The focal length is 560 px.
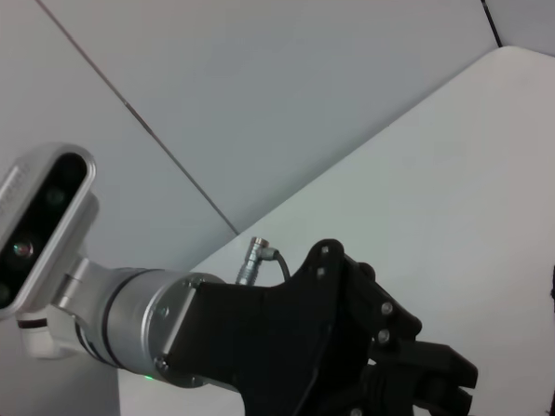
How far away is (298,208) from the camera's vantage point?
67.1 cm

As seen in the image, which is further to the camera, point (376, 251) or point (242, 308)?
point (376, 251)

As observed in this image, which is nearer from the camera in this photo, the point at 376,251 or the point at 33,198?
the point at 33,198

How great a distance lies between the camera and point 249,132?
64.1cm

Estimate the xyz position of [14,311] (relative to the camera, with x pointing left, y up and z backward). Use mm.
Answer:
(95, -37, -205)

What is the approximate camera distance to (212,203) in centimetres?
66.9

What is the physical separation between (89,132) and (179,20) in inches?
5.73

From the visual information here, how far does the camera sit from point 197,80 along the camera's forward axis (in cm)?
59.3

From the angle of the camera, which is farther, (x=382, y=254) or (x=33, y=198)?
(x=382, y=254)

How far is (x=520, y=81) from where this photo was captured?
617 mm

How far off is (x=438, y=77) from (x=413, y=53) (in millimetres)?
50

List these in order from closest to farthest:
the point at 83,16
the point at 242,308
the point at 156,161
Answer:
the point at 242,308
the point at 83,16
the point at 156,161

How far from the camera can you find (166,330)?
21.6cm

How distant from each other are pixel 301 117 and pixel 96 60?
0.232 m

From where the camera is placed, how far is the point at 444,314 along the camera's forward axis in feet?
1.483

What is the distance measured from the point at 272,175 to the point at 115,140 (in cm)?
18.7

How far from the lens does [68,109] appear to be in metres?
0.563

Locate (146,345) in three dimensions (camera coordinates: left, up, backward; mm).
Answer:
(48, -51, -211)

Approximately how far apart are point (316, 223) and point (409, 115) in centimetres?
18.3

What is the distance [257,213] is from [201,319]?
19.15 inches

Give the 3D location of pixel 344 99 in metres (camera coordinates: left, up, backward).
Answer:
(-0.078, 0.128, -0.664)

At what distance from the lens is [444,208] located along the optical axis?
1.762 ft

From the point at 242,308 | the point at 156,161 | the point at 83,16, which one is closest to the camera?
the point at 242,308
